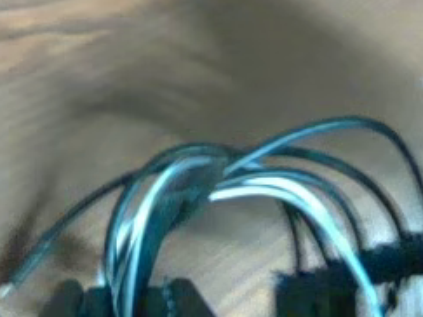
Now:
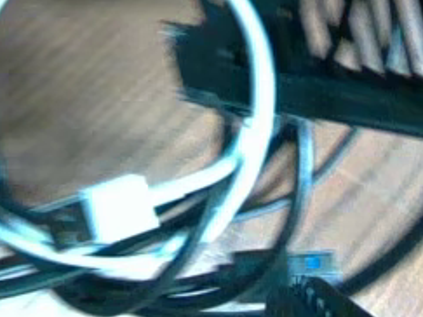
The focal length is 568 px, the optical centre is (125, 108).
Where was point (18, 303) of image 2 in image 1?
out of view
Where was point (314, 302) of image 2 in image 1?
on the gripper
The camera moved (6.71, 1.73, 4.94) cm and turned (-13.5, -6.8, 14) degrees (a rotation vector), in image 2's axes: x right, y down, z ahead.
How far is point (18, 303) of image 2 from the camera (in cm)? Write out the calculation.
In image 1: out of view, so can't triangulate
Estimated depth ≈ 21.3 cm
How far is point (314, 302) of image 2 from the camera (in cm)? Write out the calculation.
In image 1: it moves with the camera, so can't triangulate
Estimated depth ≈ 8.2 cm
